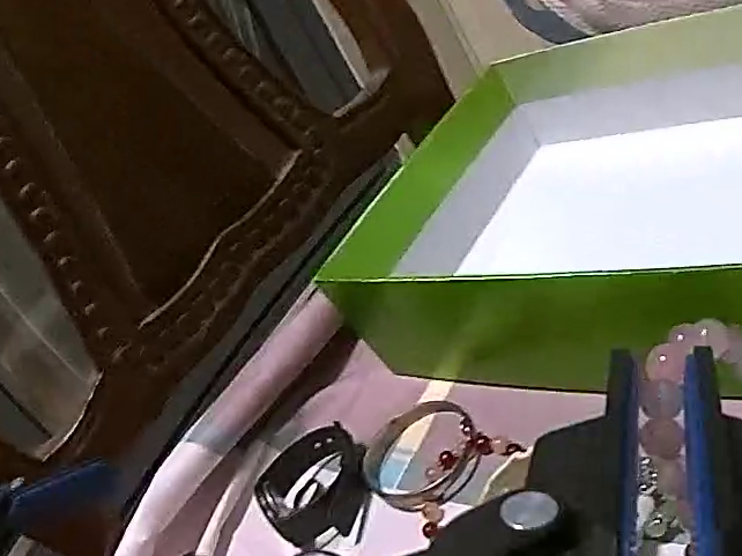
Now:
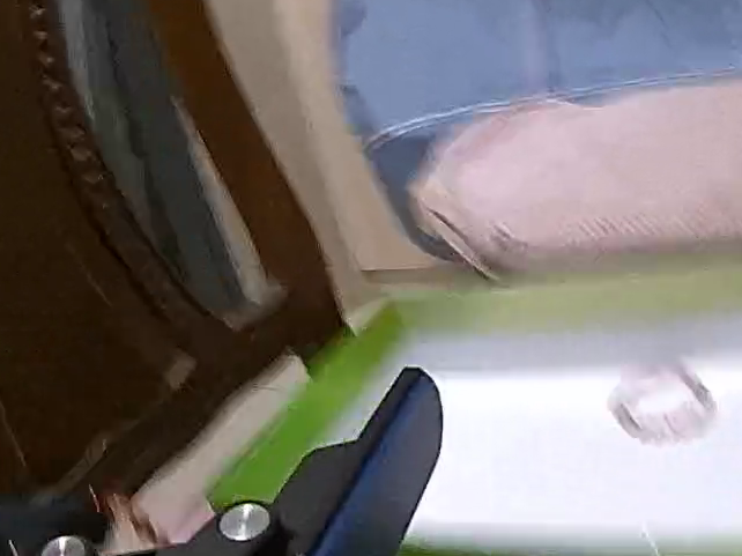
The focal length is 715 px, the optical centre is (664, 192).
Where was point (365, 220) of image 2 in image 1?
[481, 17]
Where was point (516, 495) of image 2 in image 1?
[629, 241]
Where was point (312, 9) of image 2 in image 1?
out of view
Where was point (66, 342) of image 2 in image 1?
[173, 159]
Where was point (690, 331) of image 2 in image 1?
out of view
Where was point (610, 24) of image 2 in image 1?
out of view
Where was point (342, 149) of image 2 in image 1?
out of view
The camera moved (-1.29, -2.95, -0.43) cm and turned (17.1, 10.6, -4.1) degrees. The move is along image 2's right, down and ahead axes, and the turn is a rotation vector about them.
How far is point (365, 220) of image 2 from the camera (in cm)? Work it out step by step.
Same point in image 1: (481, 17)
Lens distortion: too large to triangulate
Depth by eye ≈ 145.0 cm
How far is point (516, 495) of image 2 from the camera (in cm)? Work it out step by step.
Same point in image 1: (629, 241)
Lens distortion: too large to triangulate
Depth by eye ≈ 34.9 cm
